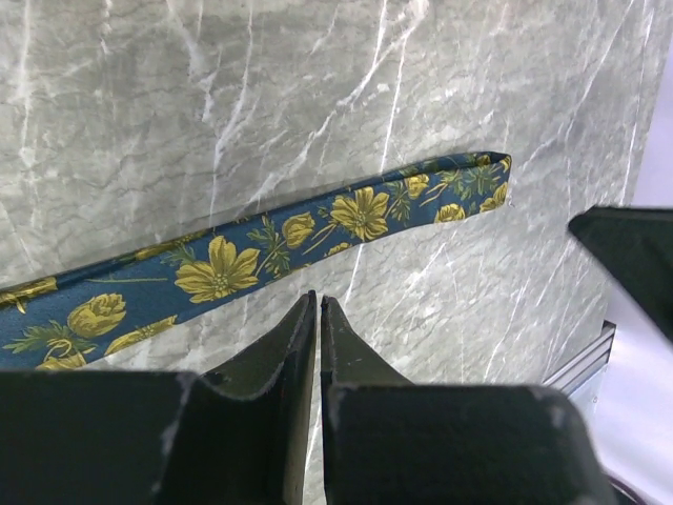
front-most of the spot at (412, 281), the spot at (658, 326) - the spot at (658, 326)
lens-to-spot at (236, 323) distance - 0.24m
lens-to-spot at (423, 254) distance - 0.32m
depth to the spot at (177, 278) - 0.19m
